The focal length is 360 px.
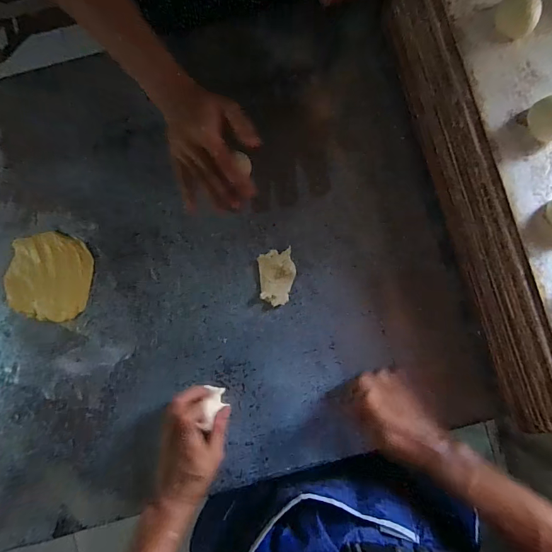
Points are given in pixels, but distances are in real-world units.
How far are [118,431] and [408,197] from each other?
0.499 meters

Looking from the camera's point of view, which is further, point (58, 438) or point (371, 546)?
point (58, 438)

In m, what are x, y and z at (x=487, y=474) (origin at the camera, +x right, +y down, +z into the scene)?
(0.225, 0.212, 0.381)

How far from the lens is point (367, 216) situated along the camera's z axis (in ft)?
1.580

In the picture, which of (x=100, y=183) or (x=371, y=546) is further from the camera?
(x=100, y=183)

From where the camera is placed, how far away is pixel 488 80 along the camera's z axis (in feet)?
1.242

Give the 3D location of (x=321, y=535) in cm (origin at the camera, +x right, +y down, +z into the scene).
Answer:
(5.0, 28.6, 39.3)

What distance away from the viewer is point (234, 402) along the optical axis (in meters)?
0.476

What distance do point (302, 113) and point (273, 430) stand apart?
1.428 ft

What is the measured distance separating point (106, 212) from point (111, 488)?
1.215 ft

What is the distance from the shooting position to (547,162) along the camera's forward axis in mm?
369

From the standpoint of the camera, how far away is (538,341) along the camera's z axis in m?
0.370

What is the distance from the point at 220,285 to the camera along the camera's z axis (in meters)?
0.486

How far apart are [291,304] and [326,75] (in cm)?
32.0

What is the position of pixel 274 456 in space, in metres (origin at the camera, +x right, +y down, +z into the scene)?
(-0.002, 0.236, 0.466)

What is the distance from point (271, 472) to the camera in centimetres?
46.5

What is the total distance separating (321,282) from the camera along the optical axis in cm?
48.1

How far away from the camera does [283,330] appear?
0.480 meters

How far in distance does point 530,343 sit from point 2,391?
2.123 ft

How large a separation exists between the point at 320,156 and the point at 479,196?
8.11 inches
